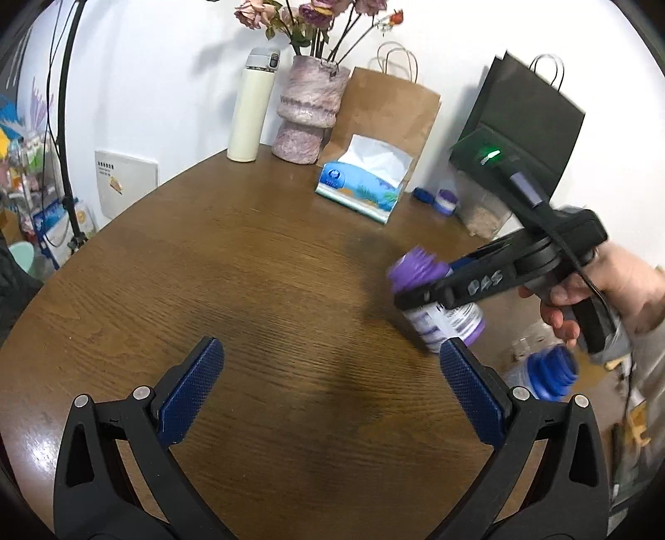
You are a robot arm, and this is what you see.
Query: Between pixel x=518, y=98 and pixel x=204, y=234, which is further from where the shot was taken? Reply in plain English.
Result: Pixel x=518, y=98, it's more distant.
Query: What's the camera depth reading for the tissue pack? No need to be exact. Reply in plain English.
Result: 16 in.
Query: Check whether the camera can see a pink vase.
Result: Yes.
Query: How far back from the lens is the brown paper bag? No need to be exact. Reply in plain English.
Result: Depth: 18 in.
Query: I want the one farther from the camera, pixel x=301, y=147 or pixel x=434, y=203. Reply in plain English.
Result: pixel x=434, y=203
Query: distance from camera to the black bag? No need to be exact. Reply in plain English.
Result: Maybe 14 in.
